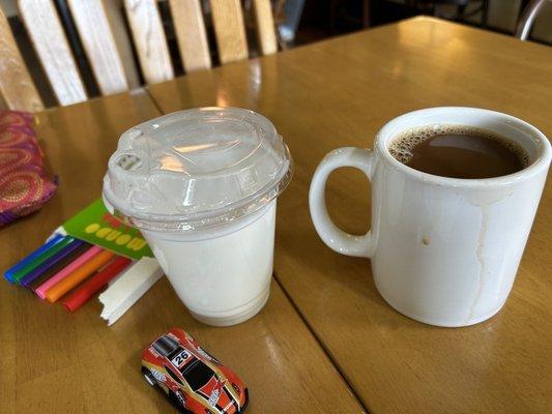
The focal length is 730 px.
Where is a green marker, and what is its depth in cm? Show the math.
Pixel: (39, 260)
Endpoints: (12, 279), (71, 237)
Size in the image = √((71 − 12)² + (279 − 237)²) = 72 px
Physical size ≈ 4.6 cm
Distance from the camera = focal length × physical size ÷ size in the image = 730 × 4.6 ÷ 72 = 46.6 cm
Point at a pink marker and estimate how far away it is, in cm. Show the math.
Pixel: (66, 270)
Endpoints: (36, 294), (100, 247)
Size in the image = √((100 − 36)² + (294 − 247)²) = 79 px
Physical size ≈ 5.0 cm
Distance from the camera = focal length × physical size ÷ size in the image = 730 × 5.0 ÷ 79 = 46.2 cm
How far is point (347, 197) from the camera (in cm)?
50.9
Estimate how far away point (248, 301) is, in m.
0.414
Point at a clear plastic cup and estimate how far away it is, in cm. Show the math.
Pixel: (205, 203)
Endpoints: (178, 112), (238, 321)
Size in the image = √((238 − 178)² + (321 − 112)²) = 217 px
Physical size ≈ 11.5 cm
Distance from the camera = focal length × physical size ÷ size in the image = 730 × 11.5 ÷ 217 = 38.7 cm
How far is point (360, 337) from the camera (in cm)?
40.8
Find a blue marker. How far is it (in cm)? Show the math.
Pixel: (32, 257)
Endpoints: (4, 276), (61, 235)
Size in the image = √((61 − 4)² + (276 − 235)²) = 70 px
Physical size ≈ 4.5 cm
Distance from the camera = focal length × physical size ÷ size in the image = 730 × 4.5 ÷ 70 = 46.9 cm
